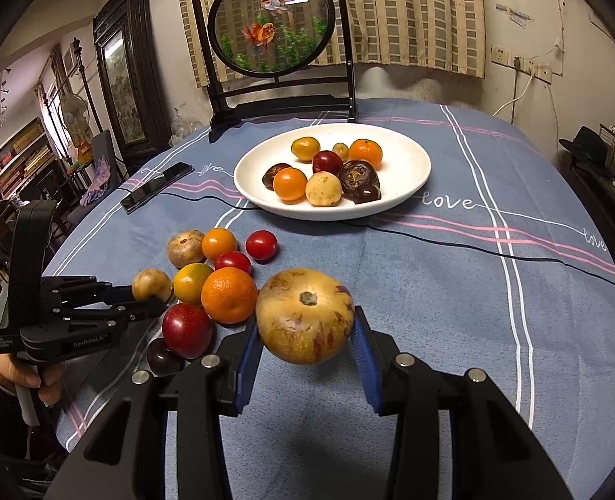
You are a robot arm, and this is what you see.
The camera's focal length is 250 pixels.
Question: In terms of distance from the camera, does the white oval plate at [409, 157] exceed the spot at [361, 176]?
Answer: yes

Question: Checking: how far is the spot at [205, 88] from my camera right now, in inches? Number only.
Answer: 46.4

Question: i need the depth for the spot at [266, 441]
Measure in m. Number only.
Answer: 0.121

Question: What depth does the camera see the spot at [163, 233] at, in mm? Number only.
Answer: 293

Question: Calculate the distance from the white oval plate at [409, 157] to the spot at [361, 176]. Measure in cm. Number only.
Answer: 10.7

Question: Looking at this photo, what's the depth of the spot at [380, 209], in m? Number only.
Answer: 0.225

